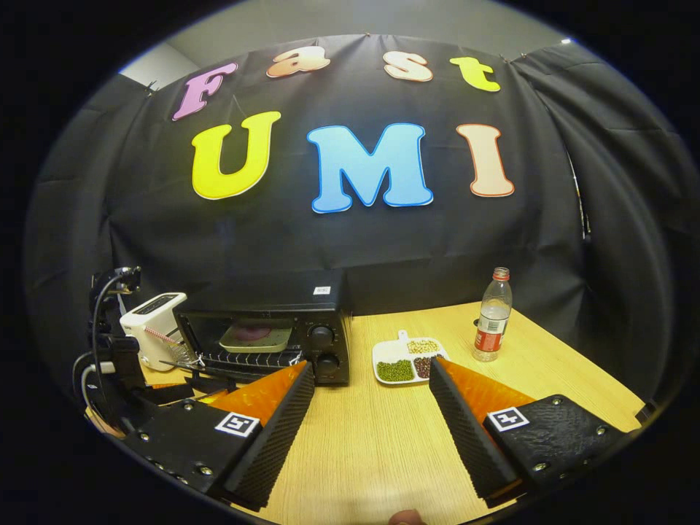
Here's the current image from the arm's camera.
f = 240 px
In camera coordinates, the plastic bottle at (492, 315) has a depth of 37 centimeters.
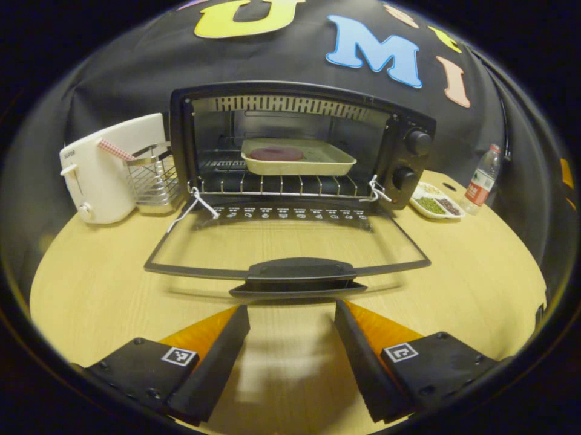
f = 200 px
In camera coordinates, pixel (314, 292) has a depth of 15 centimeters.
